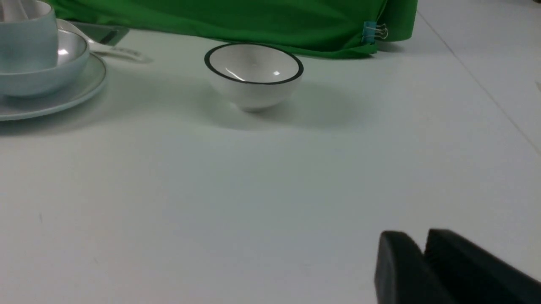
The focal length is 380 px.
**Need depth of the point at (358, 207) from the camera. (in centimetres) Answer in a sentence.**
The distance between the lens and the point at (358, 207) is 33.9 centimetres.

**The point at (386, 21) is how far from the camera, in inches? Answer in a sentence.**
The point at (386, 21) appears at a camera distance of 24.3 inches.

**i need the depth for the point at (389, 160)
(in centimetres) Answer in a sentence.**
Measured from the camera, the point at (389, 160) is 40.1 centimetres away.

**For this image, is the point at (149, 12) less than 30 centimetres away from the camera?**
No

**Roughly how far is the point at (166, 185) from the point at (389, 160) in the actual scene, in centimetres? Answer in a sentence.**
The actual distance between the point at (166, 185) and the point at (389, 160) is close to 22.5 centimetres.

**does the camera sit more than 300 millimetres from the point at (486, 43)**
Yes

